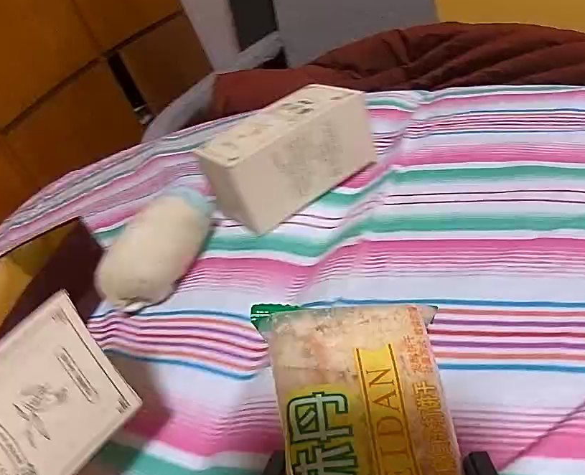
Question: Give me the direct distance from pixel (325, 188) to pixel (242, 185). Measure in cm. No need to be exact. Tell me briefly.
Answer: The segment joining pixel (325, 188) and pixel (242, 185) has a length of 6 centimeters.

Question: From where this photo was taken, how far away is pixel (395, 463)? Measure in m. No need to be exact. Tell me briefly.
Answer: Pixel (395, 463) lies at roughly 0.09 meters from the camera.

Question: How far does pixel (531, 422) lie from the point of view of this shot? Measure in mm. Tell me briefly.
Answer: The camera sees pixel (531, 422) at a depth of 112 millimeters.

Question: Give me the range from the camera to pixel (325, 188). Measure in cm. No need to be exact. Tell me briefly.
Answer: The z-distance from the camera to pixel (325, 188) is 27 centimeters.

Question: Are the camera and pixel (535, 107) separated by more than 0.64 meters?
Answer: No

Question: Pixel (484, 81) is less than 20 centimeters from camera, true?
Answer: No

